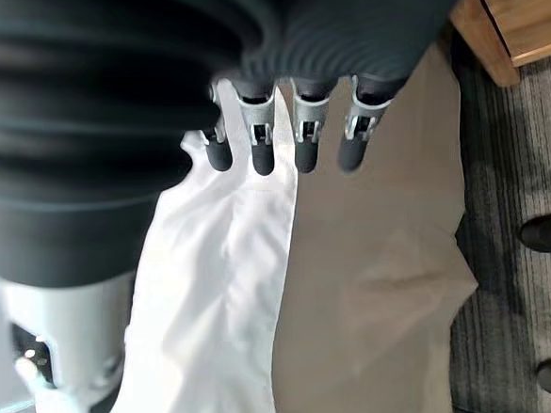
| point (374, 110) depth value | 11 centimeters |
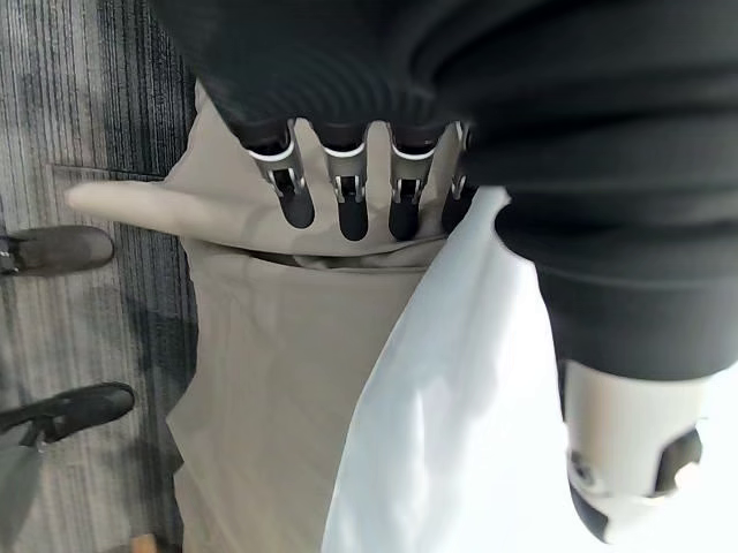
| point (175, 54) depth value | 54 centimeters |
